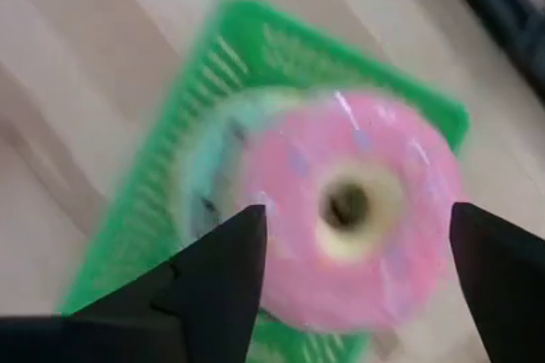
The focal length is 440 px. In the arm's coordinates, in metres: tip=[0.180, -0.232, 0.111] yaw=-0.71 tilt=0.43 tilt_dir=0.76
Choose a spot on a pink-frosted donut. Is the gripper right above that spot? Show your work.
Pink-frosted donut: at (350, 205)
Going straight down, the gripper lands at: (354, 217)
Gap right in the image: about 0.000 m
Gap up in the image: about 0.004 m
Image right, in the arm's axes = (cos(yaw), sin(yaw)) = (cos(-0.71), sin(-0.71)) = (0.758, -0.652)
Image up, in the arm's axes = (-sin(yaw), cos(yaw)) = (0.652, 0.758)
Move = gap right * image right + gap up * image up = 0.000 * (0.758, -0.652) + 0.004 * (0.652, 0.758) = (0.003, 0.003) m
Target = tip + move = (0.180, -0.232) + (0.003, 0.003) = (0.183, -0.229) m
Length of the move = sqrt(0.003^2 + 0.003^2) = 0.004 m
Lined up (within 0.02 m)? 0.004 < 0.02, so yes
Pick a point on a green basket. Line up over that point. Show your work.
Green basket: at (169, 170)
Going straight down, the gripper lands at: (354, 217)
Gap right in the image: about -0.069 m
Gap up in the image: about 0.016 m
Image right, in the arm's axes = (cos(yaw), sin(yaw)) = (cos(-0.71), sin(-0.71)) = (0.758, -0.652)
Image up, in the arm's axes = (-sin(yaw), cos(yaw)) = (0.652, 0.758)
Move = gap right * image right + gap up * image up = -0.069 * (0.758, -0.652) + 0.016 * (0.652, 0.758) = (-0.042, 0.057) m
Target = tip + move = (0.180, -0.232) + (-0.042, 0.057) = (0.138, -0.175) m
Length of the move = sqrt((-0.042)^2 + 0.057^2) = 0.071 m
Already lined up (within 0.02 m)? 0.071 >= 0.02, so no
